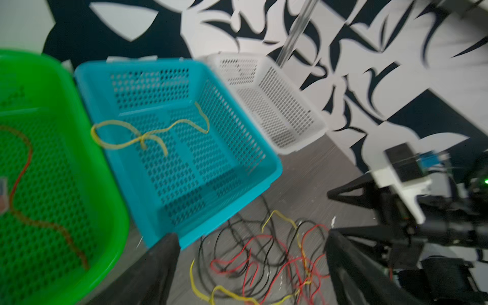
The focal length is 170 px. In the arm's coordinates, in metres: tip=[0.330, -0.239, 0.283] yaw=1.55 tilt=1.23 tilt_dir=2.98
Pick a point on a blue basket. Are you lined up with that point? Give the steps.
Blue basket: pixel (183, 191)
Going straight down, the gripper lands at: (190, 287)
Gap right in the image ≈ -0.045 m
Gap up in the image ≈ 0.145 m
Image right, in the arm's axes = (cos(yaw), sin(yaw)) = (cos(1.55), sin(1.55)) = (0.021, 1.000)
Image up, in the arm's axes = (-sin(yaw), cos(yaw)) = (-1.000, 0.021)
Move = gap right × image right + gap up × image up = -0.045 × (0.021, 1.000) + 0.145 × (-1.000, 0.021) = (-0.146, -0.042) m
Goal = tip + move = (0.330, -0.239) + (-0.146, -0.042) = (0.184, -0.281) m
Length of the move = √((-0.146)² + (-0.042)²) = 0.152 m
Lined up (within 0.02 m)? 0.152 ≥ 0.02, so no
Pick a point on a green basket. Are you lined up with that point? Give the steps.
Green basket: pixel (68, 194)
Going straight down, the gripper lands at: (190, 287)
Gap right in the image ≈ -0.215 m
Gap up in the image ≈ 0.106 m
Image right, in the arm's axes = (cos(yaw), sin(yaw)) = (cos(1.55), sin(1.55)) = (0.021, 1.000)
Image up, in the arm's axes = (-sin(yaw), cos(yaw)) = (-1.000, 0.021)
Move = gap right × image right + gap up × image up = -0.215 × (0.021, 1.000) + 0.106 × (-1.000, 0.021) = (-0.111, -0.213) m
Goal = tip + move = (0.330, -0.239) + (-0.111, -0.213) = (0.219, -0.452) m
Length of the move = √((-0.111)² + (-0.213)²) = 0.240 m
Lined up (within 0.02 m)? 0.240 ≥ 0.02, so no
